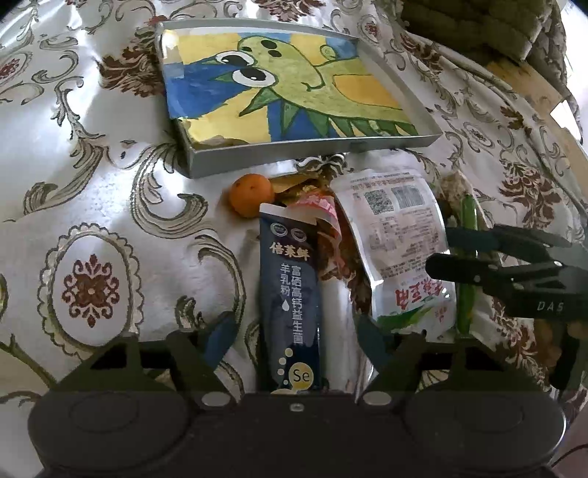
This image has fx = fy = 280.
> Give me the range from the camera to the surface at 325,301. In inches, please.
7.0 in.
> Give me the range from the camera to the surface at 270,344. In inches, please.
5.8 in.
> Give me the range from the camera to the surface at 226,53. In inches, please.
11.1 in.
